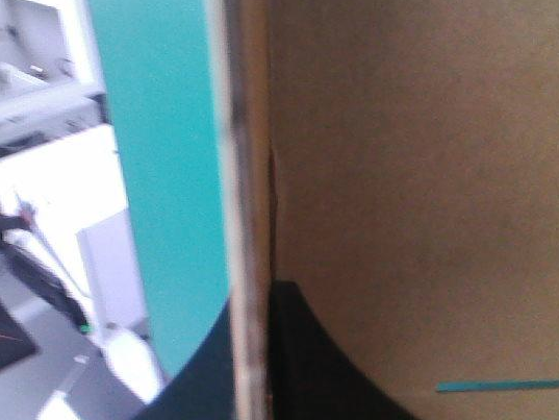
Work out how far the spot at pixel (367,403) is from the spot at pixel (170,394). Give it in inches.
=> About 1 inch.
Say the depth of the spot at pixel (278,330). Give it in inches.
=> About 4 inches.
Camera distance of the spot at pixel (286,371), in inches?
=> About 3 inches.
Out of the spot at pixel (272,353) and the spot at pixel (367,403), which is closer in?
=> The spot at pixel (367,403).
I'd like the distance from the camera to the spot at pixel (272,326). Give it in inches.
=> About 4 inches.
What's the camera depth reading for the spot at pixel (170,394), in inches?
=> About 3 inches.
